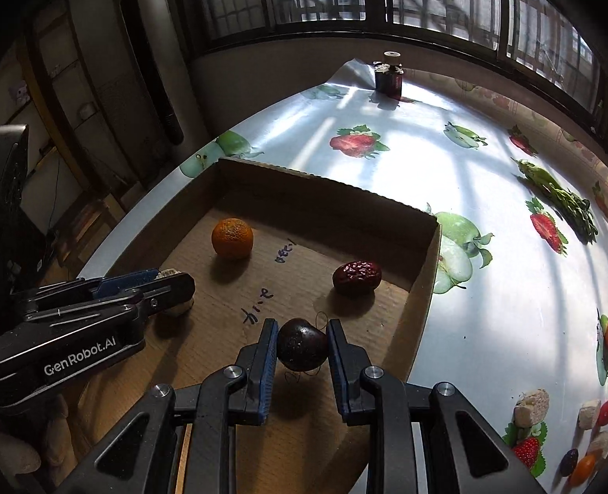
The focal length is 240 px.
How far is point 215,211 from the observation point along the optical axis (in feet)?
0.711

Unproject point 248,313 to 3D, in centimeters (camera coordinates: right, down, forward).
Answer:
(-3.7, 4.3, 15.1)

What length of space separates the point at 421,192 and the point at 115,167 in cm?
193.0

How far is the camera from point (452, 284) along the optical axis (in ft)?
0.499

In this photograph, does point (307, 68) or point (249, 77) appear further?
point (249, 77)

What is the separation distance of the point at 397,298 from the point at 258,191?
146mm

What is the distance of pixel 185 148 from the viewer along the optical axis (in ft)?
5.008

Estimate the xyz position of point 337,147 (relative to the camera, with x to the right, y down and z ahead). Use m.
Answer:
(0.041, -0.119, 0.270)

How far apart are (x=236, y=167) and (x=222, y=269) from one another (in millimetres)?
94

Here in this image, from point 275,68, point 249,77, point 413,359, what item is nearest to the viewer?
point 413,359

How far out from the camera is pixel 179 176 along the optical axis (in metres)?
0.230

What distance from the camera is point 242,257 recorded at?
173 millimetres

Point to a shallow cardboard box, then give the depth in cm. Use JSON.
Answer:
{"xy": [425, 275], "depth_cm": 13.4}

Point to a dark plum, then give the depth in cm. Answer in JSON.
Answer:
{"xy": [302, 344], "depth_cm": 10.0}

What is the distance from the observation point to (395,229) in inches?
6.46

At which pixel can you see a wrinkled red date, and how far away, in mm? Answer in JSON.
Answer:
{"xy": [357, 277], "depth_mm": 142}

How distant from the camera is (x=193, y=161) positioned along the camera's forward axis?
0.241m

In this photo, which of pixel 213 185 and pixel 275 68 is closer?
pixel 213 185

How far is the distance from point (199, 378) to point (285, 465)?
7.6cm

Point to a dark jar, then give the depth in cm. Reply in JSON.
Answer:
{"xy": [389, 80], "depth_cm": 36.8}

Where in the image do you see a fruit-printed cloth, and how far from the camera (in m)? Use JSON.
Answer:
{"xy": [480, 306], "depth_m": 0.138}

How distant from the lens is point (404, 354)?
0.106 meters
